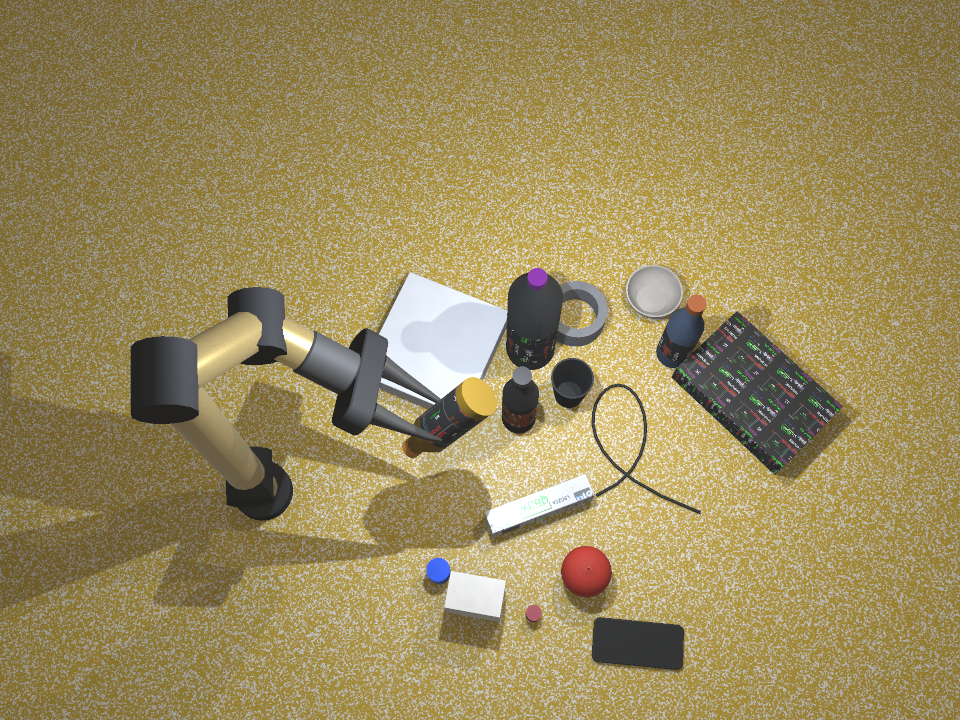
the bottle near [452, 416] camera range (feet): 4.7
the point at [66, 644] camera range (feet): 5.5
the box near [539, 505] camera range (feet): 5.6
